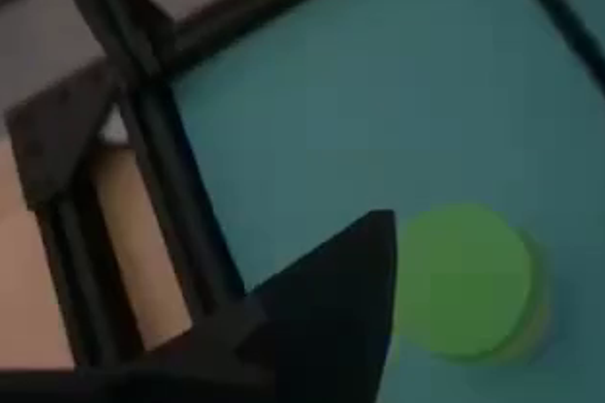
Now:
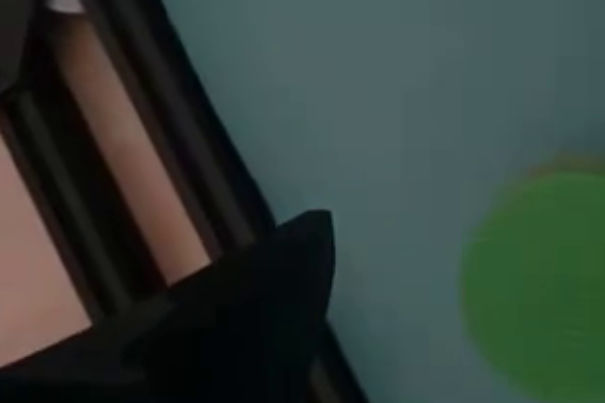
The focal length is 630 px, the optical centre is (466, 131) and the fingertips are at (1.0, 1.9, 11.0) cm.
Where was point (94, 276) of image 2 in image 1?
[94, 352]
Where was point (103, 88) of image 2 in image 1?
[128, 201]
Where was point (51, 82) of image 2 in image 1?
[88, 195]
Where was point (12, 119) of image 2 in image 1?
[53, 220]
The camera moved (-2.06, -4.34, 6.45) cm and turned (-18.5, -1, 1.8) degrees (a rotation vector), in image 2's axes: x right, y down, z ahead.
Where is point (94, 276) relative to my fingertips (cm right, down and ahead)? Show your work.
In image 1: (94, 352)
Lens distortion: small
Corrected for the turn = (94, 352) rotated by (18.5, 1, -1.8) degrees = (133, 150)
Parallax in y = 150 - 276 = -126 px
Pixels from centre = 150 - 131 = 19 px
Depth = (focal length * move down - pixels from centre * move ahead) / parallax = (630 * (-4.34) - 19 * 6.45) / (-126) = (-2734.2 - 122.55) / (-126) = -2856.75 / (-126) = 22.7 cm
Right of the camera: about -13.6 cm
Down from the camera: about 5.2 cm
From the fingertips = (right, down, depth) - fingertips = (-13.6, 5.2, 22.7) - (1.0, 1.9, 11.0) = (-14.6, 3.3, 11.7) cm
Would closing now pinch that exact spot? no
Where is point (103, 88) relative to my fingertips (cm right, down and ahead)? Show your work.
In image 1: (128, 201)
Lens distortion: small
Corrected for the turn = (128, 201) rotated by (18.5, 1, -1.8) degrees = (137, 6)
Parallax in y = 6 - 88 = -82 px
Pixels from centre = 6 - 131 = -125 px
Depth = (focal length * move down - pixels from centre * move ahead) / parallax = (630 * (-4.34) - (-125) * 6.45) / (-82) = (-2734.2 - (-806.25)) / (-82) = -1927.95 / (-82) = 23.5 cm
Right of the camera = (x - centre x) * depth / focal length = (103 - 466) * 23.5 / 630 = -13.5 cm
Down from the camera = (y - centre y) * depth / focal length = (88 - 131) * 23.5 / 630 = -1.6 cm
From the fingertips = (right, down, depth) - fingertips = (-13.5, -1.6, 23.5) - (1.0, 1.9, 11.0) = (-14.5, -3.5, 12.5) cm
Would closing now pinch that exact spot? no
